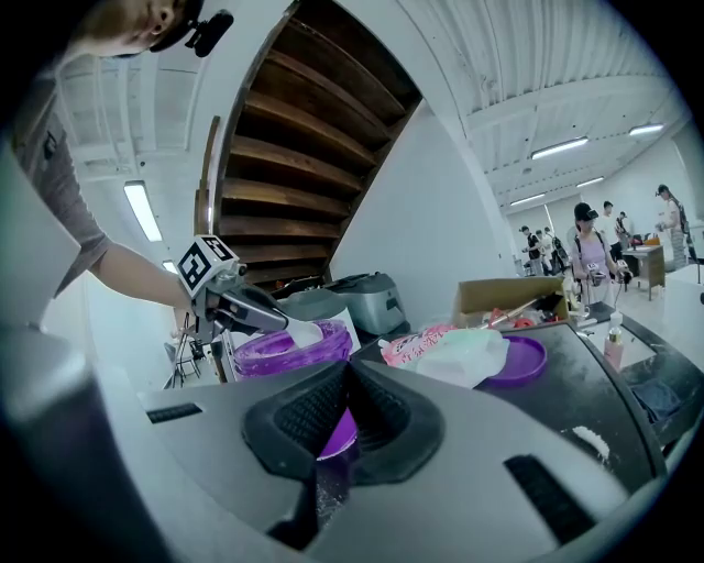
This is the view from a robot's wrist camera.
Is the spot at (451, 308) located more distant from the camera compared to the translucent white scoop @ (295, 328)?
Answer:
Yes
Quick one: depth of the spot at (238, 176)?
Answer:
0.881 meters
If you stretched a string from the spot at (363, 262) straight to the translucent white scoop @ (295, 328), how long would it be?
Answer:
1.496 meters
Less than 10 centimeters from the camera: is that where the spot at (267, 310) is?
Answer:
No
